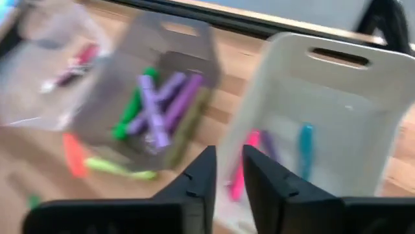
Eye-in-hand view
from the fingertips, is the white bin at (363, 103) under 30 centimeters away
yes
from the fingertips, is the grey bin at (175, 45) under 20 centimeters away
no
